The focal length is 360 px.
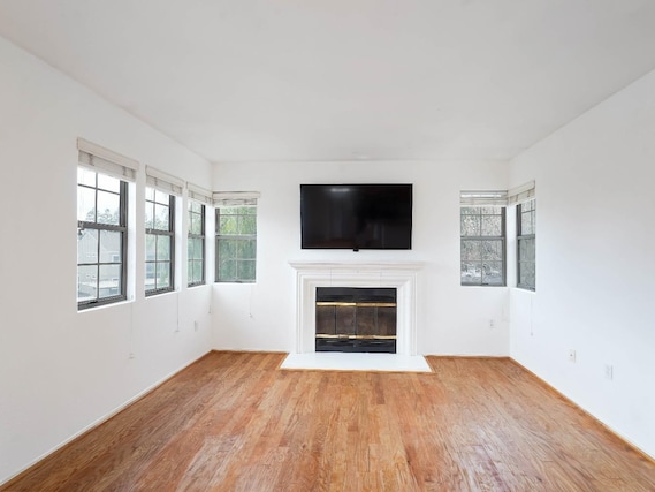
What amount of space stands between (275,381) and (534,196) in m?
3.52

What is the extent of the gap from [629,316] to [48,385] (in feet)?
13.4

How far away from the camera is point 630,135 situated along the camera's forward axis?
2561 millimetres

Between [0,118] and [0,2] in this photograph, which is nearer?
[0,2]

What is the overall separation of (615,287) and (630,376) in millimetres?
646

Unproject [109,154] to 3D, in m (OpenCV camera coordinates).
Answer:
(-1.79, -0.75, 3.07)

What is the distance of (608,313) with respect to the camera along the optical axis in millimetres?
2766

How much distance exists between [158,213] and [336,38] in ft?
9.39

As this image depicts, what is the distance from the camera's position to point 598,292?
2.89m

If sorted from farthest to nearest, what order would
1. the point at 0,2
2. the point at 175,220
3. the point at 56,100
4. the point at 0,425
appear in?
1. the point at 175,220
2. the point at 56,100
3. the point at 0,425
4. the point at 0,2

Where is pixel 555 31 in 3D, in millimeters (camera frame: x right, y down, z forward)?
(1247, -1170, 1928)

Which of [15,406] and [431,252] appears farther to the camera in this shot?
[431,252]

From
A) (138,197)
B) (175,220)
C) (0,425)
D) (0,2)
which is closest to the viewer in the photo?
(0,2)

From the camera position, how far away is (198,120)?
3469 millimetres

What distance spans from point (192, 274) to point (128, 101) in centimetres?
233

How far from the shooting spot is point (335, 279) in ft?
15.8

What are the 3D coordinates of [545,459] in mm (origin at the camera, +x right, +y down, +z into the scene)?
(1466, 1433, 2377)

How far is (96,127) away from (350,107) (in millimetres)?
2026

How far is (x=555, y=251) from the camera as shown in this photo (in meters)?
3.58

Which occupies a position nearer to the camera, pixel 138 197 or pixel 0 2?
pixel 0 2

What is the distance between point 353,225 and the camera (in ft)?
15.8

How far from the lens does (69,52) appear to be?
7.60 ft

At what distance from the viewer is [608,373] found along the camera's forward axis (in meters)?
2.76
